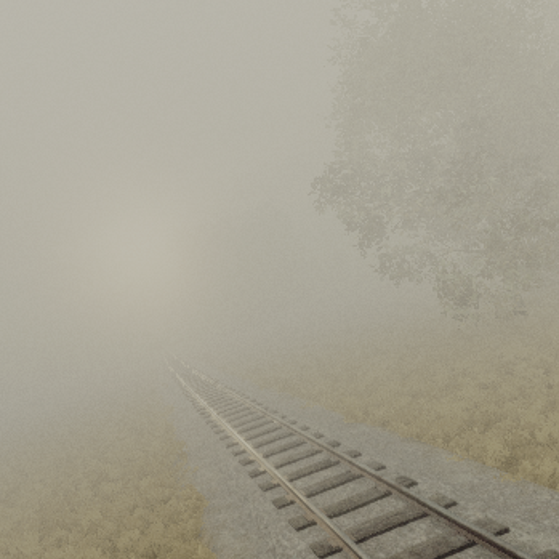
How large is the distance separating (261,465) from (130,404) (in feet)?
83.3

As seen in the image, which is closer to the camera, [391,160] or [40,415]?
[391,160]

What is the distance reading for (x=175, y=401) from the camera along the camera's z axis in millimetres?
31506

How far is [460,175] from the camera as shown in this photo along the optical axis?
23.4 metres

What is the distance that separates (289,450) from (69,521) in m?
6.86

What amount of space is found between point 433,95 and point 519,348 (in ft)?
39.3

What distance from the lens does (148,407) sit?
105 feet

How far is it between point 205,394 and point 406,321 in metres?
15.8

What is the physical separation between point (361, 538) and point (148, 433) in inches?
687

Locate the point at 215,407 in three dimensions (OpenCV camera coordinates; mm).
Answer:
(-3182, 6092, 24064)

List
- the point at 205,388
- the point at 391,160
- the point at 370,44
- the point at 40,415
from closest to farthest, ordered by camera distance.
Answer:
the point at 370,44, the point at 391,160, the point at 205,388, the point at 40,415

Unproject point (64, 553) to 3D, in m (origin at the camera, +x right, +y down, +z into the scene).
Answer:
(-5.36, 6.83, 12.01)

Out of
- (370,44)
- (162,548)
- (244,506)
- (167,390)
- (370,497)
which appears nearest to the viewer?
(370,497)

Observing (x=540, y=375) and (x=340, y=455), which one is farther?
(x=540, y=375)

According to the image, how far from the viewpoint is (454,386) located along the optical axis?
16980 millimetres

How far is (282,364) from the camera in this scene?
114ft

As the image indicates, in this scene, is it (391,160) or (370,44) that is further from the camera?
(391,160)

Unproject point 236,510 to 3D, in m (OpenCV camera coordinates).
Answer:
(-1.06, 5.27, 11.67)

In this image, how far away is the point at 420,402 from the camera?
54.2 ft

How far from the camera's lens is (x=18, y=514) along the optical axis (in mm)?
16813
